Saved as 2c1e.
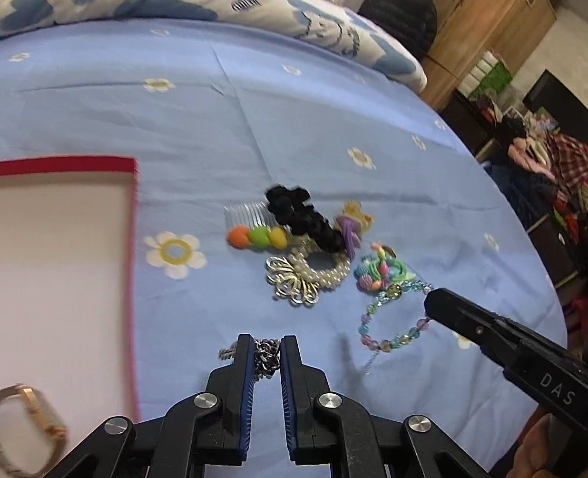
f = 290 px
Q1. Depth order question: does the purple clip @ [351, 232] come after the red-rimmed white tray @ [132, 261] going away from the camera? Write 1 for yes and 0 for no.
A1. 1

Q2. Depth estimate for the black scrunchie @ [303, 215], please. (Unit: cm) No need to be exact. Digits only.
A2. 26

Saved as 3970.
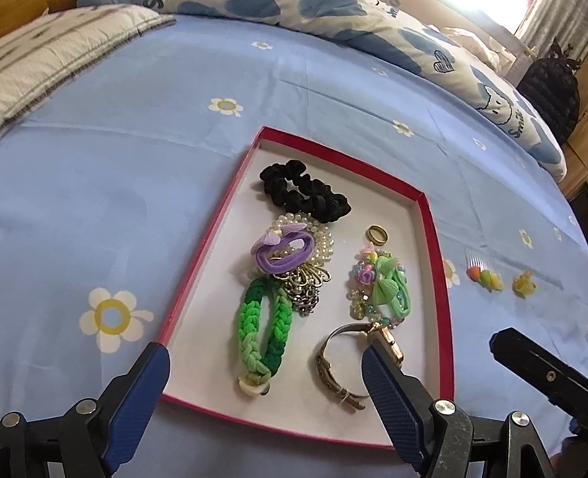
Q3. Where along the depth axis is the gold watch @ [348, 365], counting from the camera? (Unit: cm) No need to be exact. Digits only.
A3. 20

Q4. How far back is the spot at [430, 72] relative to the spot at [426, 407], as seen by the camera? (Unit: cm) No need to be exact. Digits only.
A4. 66

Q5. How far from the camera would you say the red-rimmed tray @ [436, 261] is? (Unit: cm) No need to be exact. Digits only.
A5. 27

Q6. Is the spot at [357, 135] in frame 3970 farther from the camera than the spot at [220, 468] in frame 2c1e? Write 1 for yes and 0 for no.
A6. 1

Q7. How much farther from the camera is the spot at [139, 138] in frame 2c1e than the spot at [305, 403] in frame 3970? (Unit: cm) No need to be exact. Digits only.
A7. 11

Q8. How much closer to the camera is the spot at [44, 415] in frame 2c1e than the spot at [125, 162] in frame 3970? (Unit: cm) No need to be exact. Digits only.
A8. 16

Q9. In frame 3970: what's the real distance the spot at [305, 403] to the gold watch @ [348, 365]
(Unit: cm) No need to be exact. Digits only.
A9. 5

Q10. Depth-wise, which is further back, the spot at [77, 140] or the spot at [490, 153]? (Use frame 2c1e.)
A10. spot at [490, 153]

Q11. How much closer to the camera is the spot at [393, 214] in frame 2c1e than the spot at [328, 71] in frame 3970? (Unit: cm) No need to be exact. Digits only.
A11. 16

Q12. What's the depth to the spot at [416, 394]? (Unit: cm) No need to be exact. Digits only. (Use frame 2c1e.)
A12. 22

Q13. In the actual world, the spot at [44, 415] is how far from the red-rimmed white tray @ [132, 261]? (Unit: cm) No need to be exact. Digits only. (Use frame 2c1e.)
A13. 12

